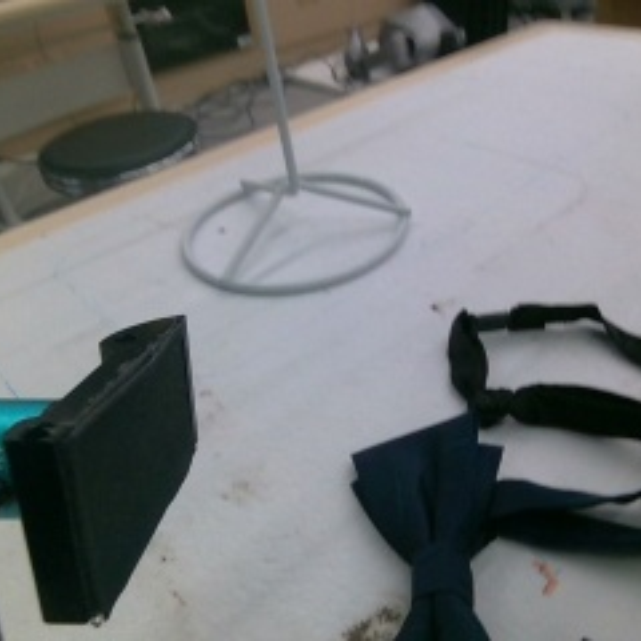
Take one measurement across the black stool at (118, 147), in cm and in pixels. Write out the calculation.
Real span ≈ 29.4 cm
Edge pixels: (44, 173), (193, 123)
Span in pixels = √((193 - 44)² + (173 - 123)²) = 157 px
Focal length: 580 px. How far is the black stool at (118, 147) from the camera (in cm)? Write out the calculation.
Distance from the camera = focal length · real span / span in pixels = 580 · 29.4 / 157 = 108.6 cm
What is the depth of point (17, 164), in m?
2.204
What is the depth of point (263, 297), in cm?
30.3
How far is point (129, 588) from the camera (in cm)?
18.4
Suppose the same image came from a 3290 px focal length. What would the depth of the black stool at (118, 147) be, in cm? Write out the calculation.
Distance from the camera = focal length · real span / span in pixels = 3290 · 29.4 / 157 = 616.1 cm
